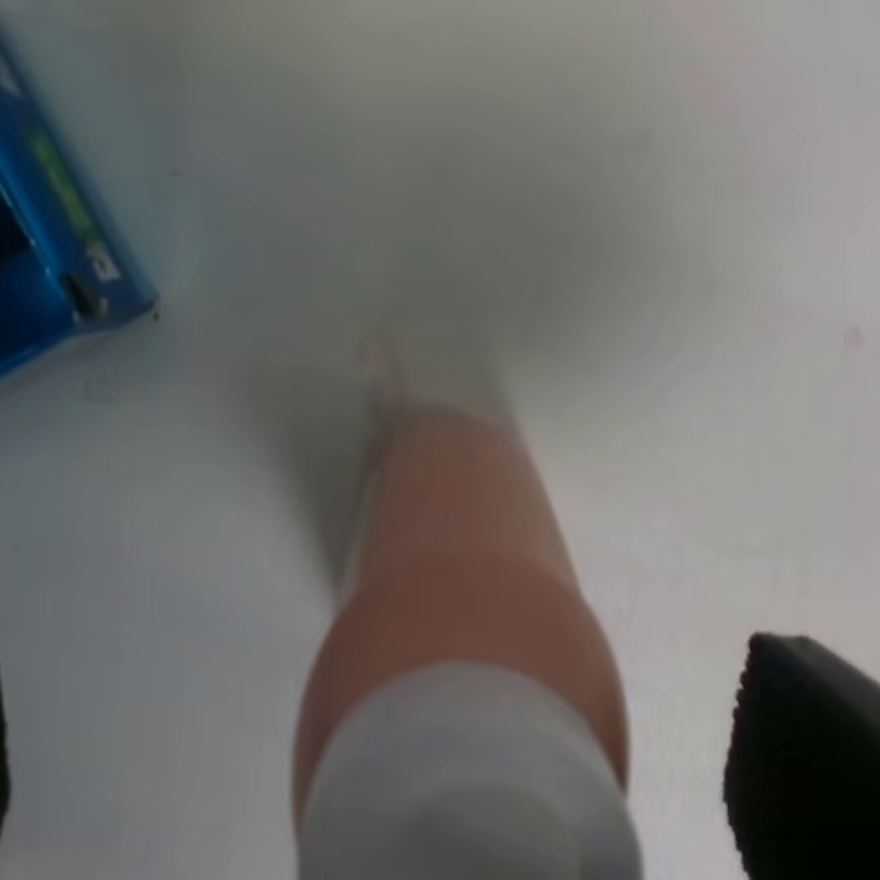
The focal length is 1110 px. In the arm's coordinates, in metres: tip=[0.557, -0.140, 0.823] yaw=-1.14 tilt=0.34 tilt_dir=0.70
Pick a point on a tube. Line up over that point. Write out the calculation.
Tube: at (464, 605)
Where the gripper would land: (371, 719)
Error right in the image ≈ 0.008 m
Error up in the image ≈ 0.016 m
Image right, in the arm's axes = (cos(yaw), sin(yaw)) = (cos(-1.14), sin(-1.14)) = (0.418, -0.909)
Image up, in the arm's axes = (-sin(yaw), cos(yaw)) = (0.909, 0.418)
Move = error right · image right + error up · image up = 0.008 · (0.418, -0.909) + 0.016 · (0.909, 0.418) = (0.018, -0.001) m
New position = tip + move = (0.557, -0.140) + (0.018, -0.001) = (0.575, -0.141) m
Distance to move = √(0.018² + (-0.001)²) = 0.018 m
Lined up to begin with (within 0.02 m)? 0.018 < 0.02, so yes
